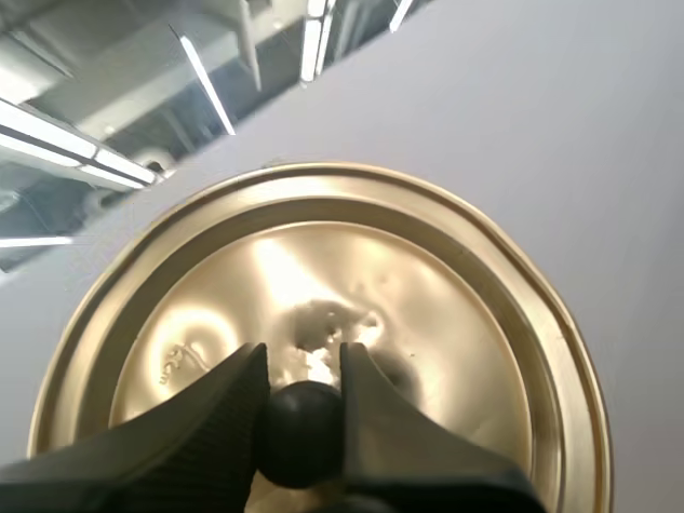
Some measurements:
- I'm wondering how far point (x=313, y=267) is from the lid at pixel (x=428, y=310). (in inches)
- 1.6in.
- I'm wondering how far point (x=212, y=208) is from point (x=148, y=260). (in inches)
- 1.1in.
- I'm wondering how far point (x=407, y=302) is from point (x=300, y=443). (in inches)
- 2.2in.
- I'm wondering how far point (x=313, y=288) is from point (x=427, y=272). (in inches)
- 1.5in.
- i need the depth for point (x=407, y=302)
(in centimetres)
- 14.2cm.
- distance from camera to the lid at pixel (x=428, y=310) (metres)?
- 0.140m.
